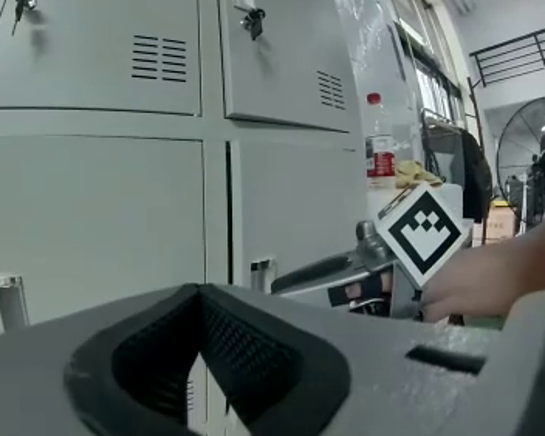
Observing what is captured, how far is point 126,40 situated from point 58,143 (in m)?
0.148

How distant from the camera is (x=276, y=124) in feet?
1.038

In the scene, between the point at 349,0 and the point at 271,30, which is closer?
the point at 271,30

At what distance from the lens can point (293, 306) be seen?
0.312ft

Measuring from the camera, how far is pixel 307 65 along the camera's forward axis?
1.127ft

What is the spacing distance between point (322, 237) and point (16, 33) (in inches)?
19.87

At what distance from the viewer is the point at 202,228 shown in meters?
0.267

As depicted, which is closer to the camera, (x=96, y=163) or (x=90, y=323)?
(x=90, y=323)

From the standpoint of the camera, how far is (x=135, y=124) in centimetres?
20.6

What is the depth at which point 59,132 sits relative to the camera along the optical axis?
15.9 cm

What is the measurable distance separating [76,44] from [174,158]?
18.2 centimetres

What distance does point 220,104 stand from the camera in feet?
0.865

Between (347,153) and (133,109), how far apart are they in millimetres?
351

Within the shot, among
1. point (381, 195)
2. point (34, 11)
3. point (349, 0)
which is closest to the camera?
point (34, 11)

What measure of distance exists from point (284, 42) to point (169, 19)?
183 mm

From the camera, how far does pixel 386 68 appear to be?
66.4cm

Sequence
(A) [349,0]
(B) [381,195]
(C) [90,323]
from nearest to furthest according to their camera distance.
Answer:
(C) [90,323] < (B) [381,195] < (A) [349,0]

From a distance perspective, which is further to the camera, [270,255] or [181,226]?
[270,255]

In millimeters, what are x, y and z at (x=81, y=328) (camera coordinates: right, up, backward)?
(-56, -39, -56)

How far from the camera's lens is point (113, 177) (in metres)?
0.200

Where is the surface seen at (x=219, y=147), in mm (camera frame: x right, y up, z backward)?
(-62, 85, -269)

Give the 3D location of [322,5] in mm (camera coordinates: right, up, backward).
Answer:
(135, 414, -372)

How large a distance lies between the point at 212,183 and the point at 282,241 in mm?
131
